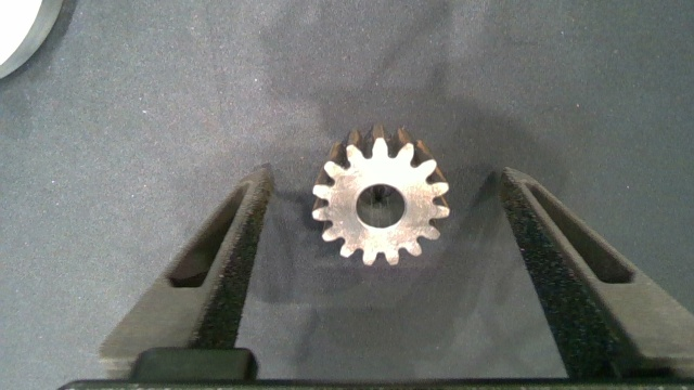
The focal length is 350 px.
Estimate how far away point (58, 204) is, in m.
0.140
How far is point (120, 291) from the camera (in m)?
0.155
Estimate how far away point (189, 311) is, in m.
0.071
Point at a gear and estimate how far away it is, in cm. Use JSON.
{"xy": [370, 207], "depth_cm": 12.7}
